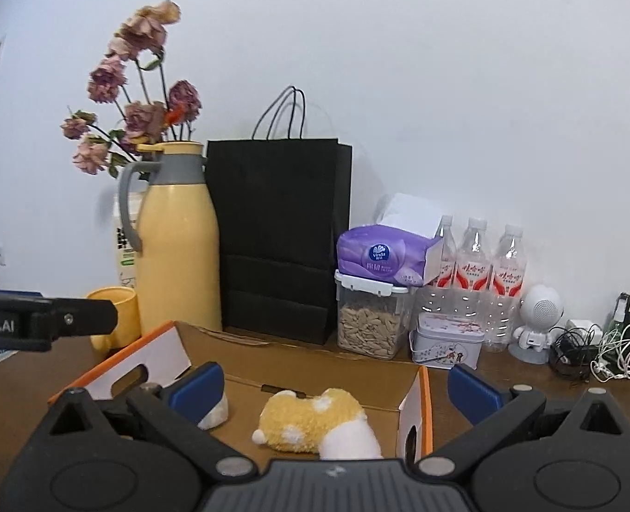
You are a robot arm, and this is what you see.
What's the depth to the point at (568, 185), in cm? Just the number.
49.0

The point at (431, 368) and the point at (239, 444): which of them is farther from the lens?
point at (431, 368)

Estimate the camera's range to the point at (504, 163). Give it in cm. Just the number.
52.4

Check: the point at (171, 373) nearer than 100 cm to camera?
Yes

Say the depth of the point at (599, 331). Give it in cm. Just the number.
45.5

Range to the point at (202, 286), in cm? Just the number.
49.6

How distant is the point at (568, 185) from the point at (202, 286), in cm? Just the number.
64.6

